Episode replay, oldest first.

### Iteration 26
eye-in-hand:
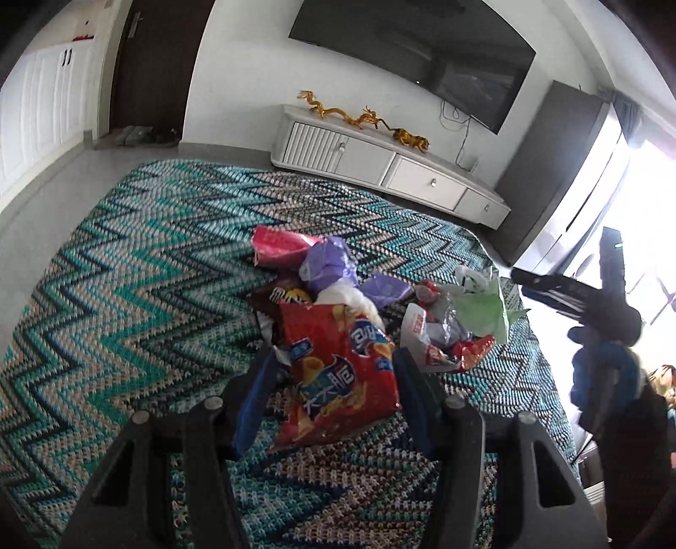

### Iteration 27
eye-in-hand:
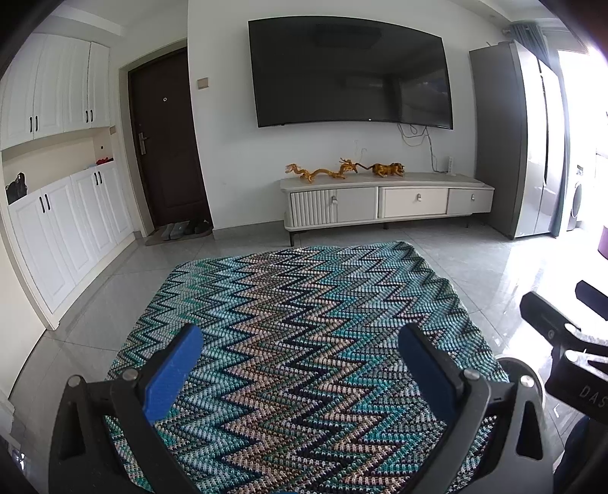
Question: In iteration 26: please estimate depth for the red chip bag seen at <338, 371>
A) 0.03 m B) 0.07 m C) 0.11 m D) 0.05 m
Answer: C

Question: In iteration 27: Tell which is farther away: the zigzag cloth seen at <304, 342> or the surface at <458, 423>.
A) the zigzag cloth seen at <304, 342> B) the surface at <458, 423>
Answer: A

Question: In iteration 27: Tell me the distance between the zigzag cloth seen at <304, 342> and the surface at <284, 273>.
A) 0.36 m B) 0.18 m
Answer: B

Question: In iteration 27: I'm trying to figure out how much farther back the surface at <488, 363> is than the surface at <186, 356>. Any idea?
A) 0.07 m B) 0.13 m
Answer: B

